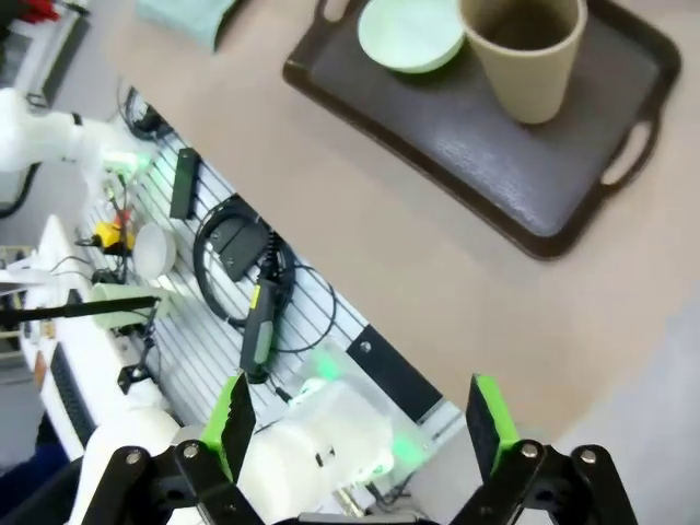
- Which has more distance from the camera: the spot at (63, 329) or the spot at (410, 201)?
A. the spot at (410, 201)
B. the spot at (63, 329)
- B.
- So how far is the spot at (438, 312) from the spot at (471, 264)?
A. 60 mm
B. 104 mm
C. 182 mm
D. 318 mm
- A.
- distance camera the spot at (438, 312)
A. 1564 mm
B. 395 mm
C. 199 mm
D. 786 mm
- B.
- Please tell me the depth of the spot at (471, 264) as seen from the camera.
A. 574 mm
B. 380 mm
- B.
- What distance is there between the spot at (454, 103) and the spot at (410, 201)?
A. 76 mm
B. 115 mm
C. 175 mm
D. 50 mm
- B.
